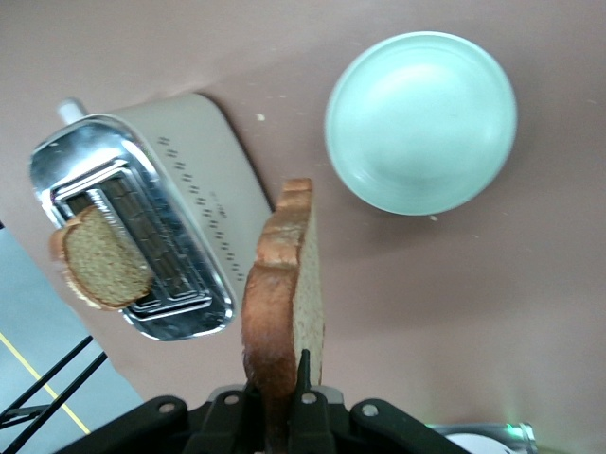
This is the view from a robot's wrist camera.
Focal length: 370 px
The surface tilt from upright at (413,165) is 89 degrees.
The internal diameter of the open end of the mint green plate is 187 millimeters.
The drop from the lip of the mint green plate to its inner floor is 15 millimeters.
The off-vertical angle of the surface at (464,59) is 68 degrees.
